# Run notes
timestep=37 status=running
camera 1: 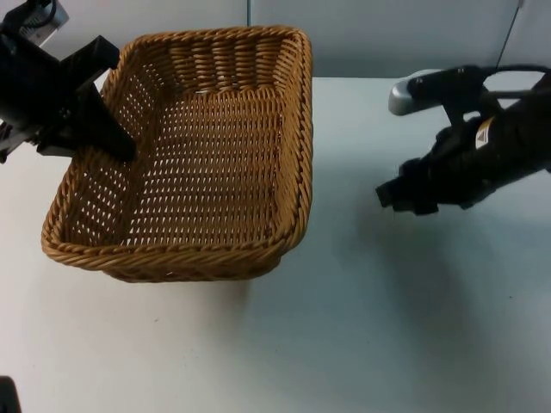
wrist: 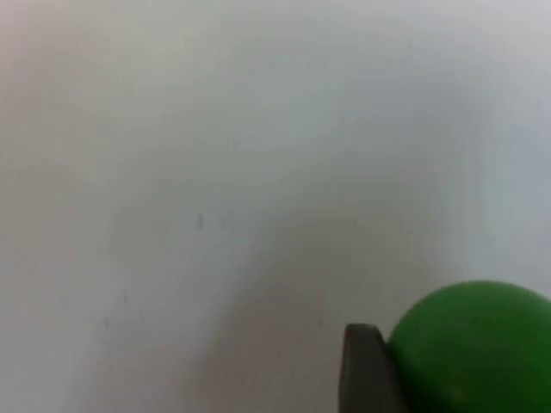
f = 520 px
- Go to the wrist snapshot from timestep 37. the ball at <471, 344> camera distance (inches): 4.0
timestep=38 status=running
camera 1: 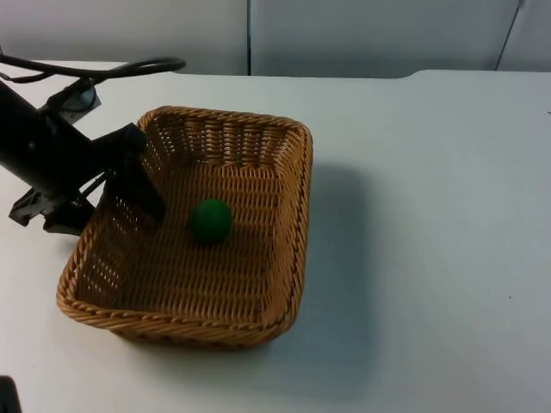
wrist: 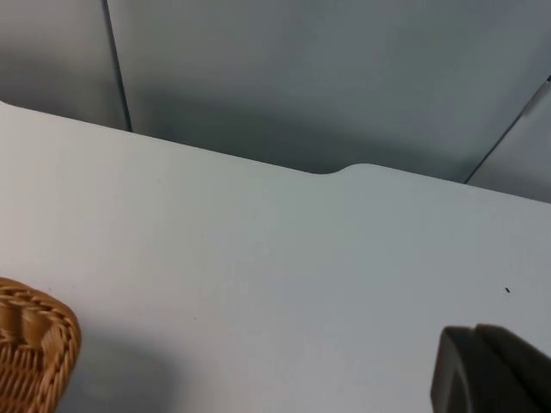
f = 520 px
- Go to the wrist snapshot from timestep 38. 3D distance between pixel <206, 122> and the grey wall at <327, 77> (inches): 6.6
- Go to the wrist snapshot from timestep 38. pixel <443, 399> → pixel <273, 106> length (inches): 19.1
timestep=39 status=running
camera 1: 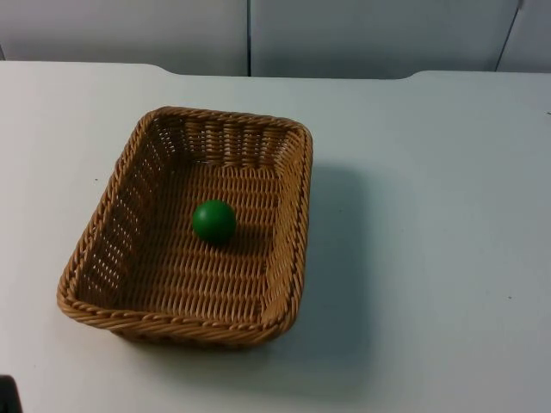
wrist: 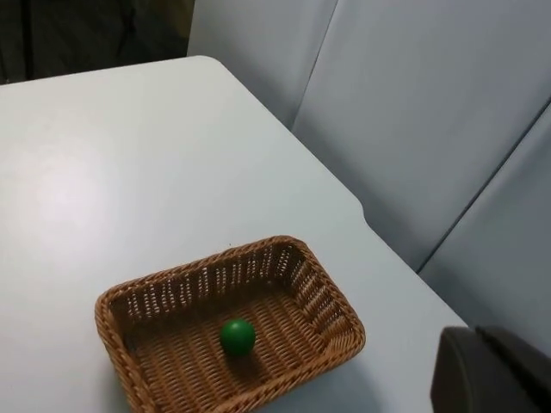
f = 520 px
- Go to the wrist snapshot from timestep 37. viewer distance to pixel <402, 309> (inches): 6.1
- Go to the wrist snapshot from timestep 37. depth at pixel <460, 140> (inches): 6.4
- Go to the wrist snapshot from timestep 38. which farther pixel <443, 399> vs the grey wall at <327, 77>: grey wall at <327, 77>
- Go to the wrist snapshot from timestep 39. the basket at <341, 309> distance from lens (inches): 26.8
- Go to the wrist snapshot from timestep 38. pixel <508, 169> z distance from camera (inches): 22.8
